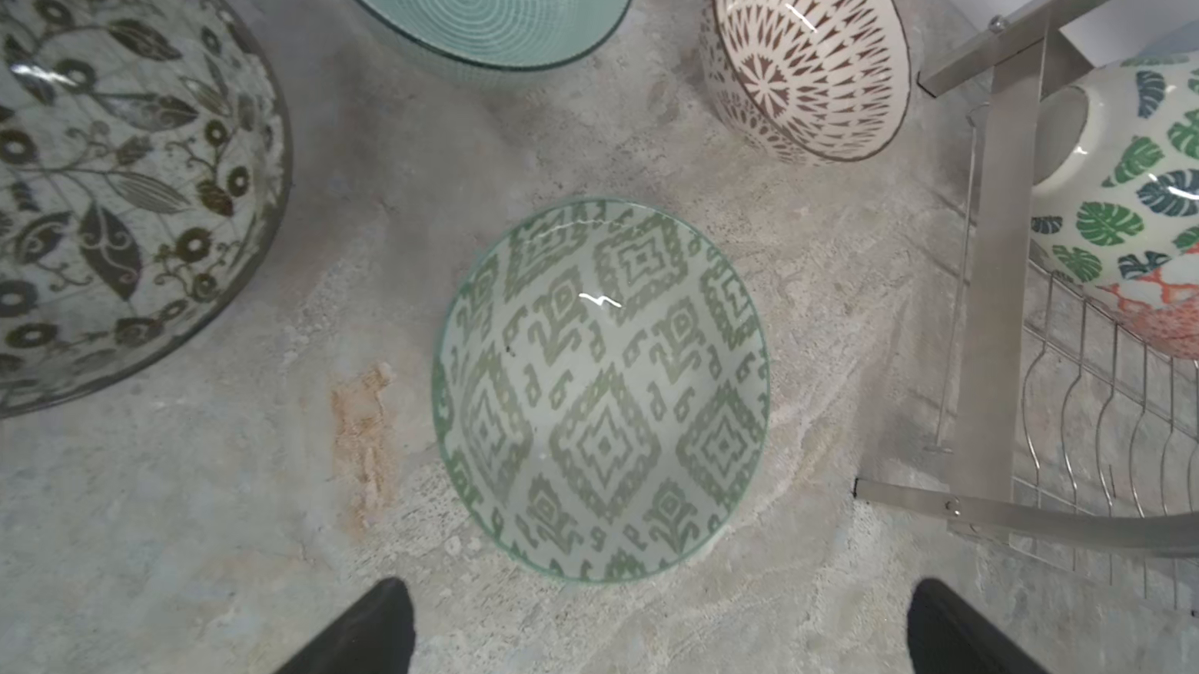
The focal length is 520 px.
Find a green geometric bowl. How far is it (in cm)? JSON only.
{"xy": [603, 386], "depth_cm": 22.4}
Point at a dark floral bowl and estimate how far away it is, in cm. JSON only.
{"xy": [84, 156], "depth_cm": 15.6}
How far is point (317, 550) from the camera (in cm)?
17.6
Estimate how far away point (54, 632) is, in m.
0.147
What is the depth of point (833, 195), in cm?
30.5
